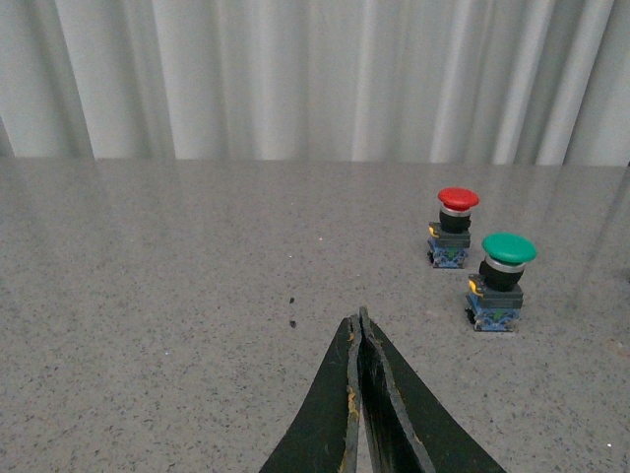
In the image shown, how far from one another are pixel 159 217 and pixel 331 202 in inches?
9.02

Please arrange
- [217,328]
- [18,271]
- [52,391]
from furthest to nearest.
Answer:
[18,271] → [217,328] → [52,391]

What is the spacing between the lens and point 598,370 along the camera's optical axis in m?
0.286

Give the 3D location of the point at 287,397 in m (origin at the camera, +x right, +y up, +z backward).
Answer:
(-0.018, -0.104, -0.263)

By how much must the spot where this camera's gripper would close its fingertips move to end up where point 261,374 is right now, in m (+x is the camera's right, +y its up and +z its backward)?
(-0.047, -0.073, -0.178)

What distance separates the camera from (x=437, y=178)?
0.641 m

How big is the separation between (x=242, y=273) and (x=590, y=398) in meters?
0.299

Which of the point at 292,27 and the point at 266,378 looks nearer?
the point at 266,378

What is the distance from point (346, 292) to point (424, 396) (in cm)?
29.7

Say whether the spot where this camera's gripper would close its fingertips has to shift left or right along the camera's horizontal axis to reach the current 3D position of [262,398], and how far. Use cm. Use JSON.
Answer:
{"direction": "left", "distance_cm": 4.4}

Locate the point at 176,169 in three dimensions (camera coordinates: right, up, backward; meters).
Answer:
(-0.239, 0.125, -0.680)

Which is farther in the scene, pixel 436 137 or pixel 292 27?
pixel 436 137

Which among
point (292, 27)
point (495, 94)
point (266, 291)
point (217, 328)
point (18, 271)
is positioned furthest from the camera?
point (495, 94)

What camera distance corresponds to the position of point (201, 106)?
686 mm

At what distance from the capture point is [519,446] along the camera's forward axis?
233 mm

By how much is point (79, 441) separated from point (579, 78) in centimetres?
81.2

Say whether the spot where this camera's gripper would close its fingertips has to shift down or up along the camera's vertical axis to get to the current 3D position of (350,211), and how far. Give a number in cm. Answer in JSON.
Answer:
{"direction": "up", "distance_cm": 6.3}

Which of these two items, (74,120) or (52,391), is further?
(74,120)

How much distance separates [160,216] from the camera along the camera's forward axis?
0.510 metres

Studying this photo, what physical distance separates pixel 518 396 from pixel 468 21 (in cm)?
56.8

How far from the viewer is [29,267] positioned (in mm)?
403

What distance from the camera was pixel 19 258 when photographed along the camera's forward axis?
41.9 centimetres

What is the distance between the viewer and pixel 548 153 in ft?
2.339

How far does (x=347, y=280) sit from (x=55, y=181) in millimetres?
524

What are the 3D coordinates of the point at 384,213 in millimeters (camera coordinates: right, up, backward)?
(92, 38, -520)

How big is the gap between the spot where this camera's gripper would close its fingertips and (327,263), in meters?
0.309

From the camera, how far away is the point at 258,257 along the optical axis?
42.1 cm
